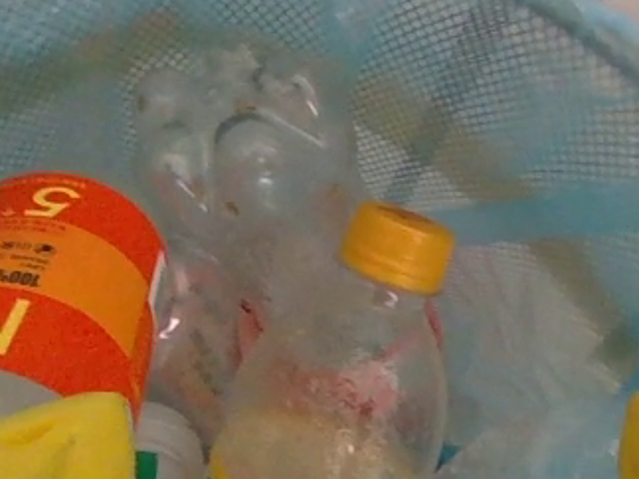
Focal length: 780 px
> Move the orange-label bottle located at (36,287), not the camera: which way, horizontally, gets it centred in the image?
right
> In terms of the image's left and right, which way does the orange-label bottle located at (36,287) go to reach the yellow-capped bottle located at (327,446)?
right
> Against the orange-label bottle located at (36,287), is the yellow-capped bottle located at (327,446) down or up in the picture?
down
